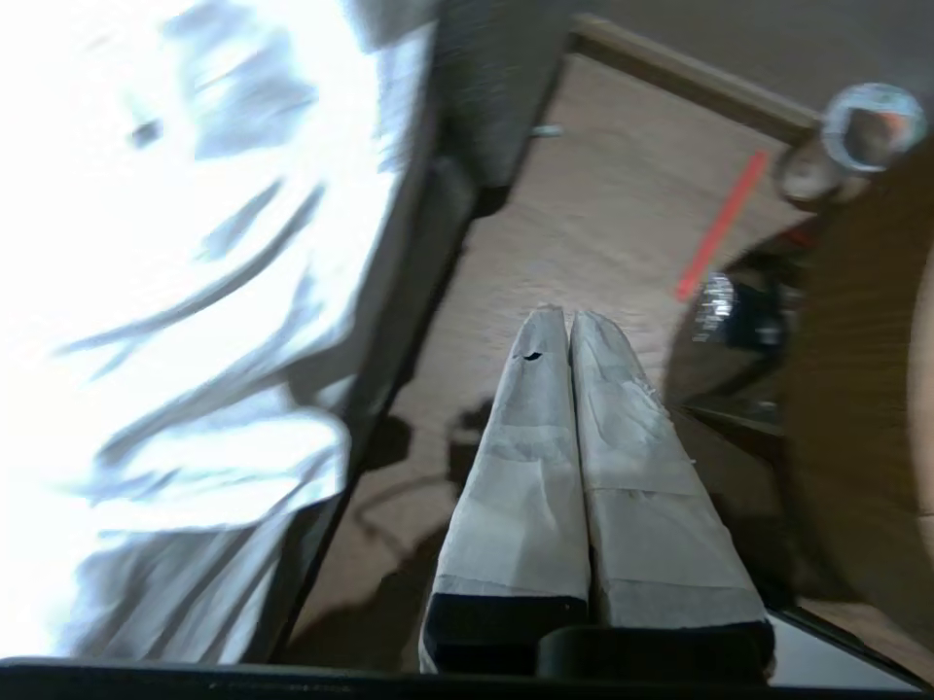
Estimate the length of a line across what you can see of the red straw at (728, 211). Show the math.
Physical size: about 24.4 cm
Edge pixels: (678, 300), (764, 151)
Size in pixels = sqrt((764 - 678)^2 + (300 - 151)^2) = 172 px
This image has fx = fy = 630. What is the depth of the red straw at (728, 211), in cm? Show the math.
Depth = focal length * physical size / size in pixels = 630 * 24.4 / 172 = 89.4 cm
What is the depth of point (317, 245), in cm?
33.9
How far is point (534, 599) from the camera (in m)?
0.073
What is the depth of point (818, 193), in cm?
82.2
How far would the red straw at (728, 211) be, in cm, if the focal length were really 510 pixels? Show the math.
Depth = focal length * physical size / size in pixels = 510 * 24.4 / 172 = 72.3 cm
